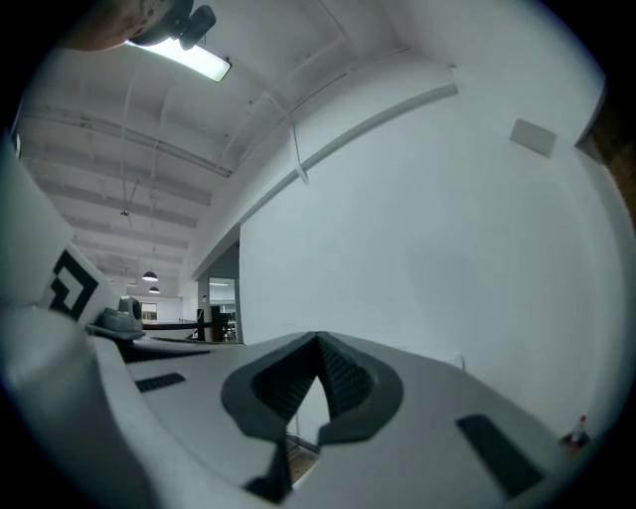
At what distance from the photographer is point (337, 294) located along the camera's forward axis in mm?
751

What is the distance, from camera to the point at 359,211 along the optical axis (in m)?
0.74

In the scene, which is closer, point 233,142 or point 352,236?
point 352,236

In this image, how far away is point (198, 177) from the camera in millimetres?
1993

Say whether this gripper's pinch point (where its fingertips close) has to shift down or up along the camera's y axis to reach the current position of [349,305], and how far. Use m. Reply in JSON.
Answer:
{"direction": "down", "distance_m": 0.194}

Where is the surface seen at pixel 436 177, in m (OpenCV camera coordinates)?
(0.526, -0.347, 0.522)

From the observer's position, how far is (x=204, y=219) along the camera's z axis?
262.3 cm

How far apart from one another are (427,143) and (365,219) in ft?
1.71

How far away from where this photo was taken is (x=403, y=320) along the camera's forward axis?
1.769ft

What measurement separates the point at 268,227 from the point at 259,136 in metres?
1.38

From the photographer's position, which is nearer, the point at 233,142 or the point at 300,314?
the point at 300,314

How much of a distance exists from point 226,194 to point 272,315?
1936mm

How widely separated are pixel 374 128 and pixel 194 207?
348.5 centimetres

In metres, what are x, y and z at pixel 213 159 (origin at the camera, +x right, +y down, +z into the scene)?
(-1.476, -1.335, 1.625)

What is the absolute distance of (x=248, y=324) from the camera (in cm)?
121.2

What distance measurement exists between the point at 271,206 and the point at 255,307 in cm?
87.9

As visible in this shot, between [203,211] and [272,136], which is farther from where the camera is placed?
[203,211]

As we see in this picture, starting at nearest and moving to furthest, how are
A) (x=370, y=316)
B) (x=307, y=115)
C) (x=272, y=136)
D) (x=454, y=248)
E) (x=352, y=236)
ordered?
1. (x=454, y=248)
2. (x=370, y=316)
3. (x=352, y=236)
4. (x=307, y=115)
5. (x=272, y=136)

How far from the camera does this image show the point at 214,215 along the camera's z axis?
2.17 meters

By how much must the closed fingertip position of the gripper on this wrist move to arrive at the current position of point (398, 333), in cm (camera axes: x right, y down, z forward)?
(34.1, 27.5, 43.3)

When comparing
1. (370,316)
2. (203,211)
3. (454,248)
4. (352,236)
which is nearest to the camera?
(454,248)

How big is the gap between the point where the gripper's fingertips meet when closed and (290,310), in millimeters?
894

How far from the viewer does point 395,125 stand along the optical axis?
0.66 meters

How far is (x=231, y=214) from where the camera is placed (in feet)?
5.47

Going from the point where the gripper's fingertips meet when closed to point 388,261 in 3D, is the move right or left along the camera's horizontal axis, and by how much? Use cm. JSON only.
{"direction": "right", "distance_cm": 31.0}

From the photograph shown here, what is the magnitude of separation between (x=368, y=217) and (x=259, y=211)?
1060mm

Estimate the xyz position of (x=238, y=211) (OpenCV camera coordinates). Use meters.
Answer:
(-0.894, -0.491, 1.526)
